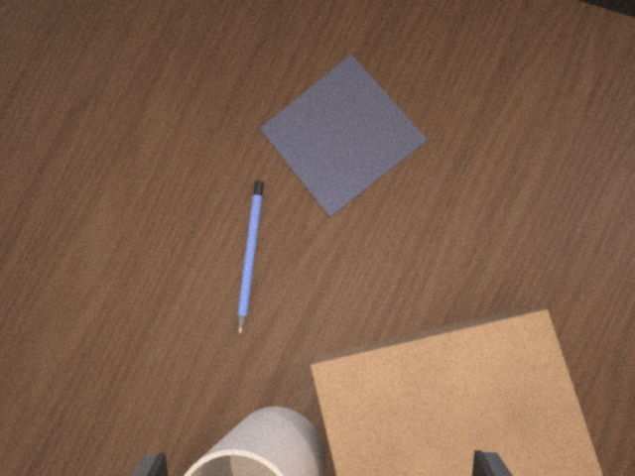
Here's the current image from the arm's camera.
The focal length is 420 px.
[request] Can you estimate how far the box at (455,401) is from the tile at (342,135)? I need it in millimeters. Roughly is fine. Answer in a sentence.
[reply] It comes to 234 mm.
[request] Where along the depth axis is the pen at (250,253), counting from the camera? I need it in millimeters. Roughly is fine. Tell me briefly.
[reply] Around 374 mm.
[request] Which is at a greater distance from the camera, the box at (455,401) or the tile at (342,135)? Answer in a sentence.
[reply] It's the tile.
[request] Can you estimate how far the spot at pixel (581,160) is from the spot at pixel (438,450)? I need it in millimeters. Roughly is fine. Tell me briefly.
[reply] Just about 255 mm.
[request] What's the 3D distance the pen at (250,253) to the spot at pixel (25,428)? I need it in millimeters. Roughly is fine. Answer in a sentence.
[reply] They're about 272 mm apart.
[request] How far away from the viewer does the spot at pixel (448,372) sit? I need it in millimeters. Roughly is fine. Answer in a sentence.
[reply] It's roughly 297 mm from the lens.
